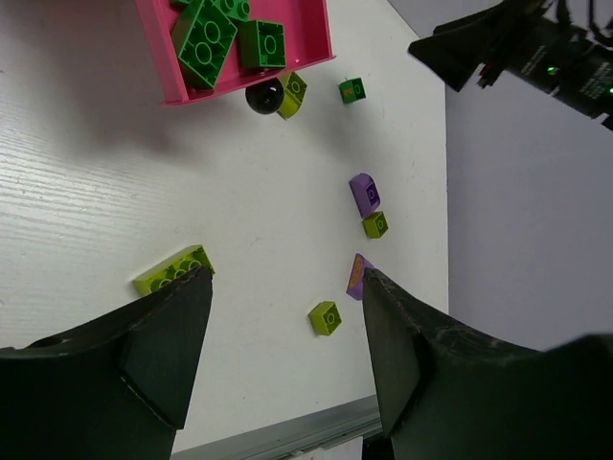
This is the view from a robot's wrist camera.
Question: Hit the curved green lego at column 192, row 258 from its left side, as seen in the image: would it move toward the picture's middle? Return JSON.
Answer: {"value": "yes"}

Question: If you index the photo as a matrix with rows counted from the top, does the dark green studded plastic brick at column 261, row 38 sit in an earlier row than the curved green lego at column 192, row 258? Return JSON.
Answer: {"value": "yes"}

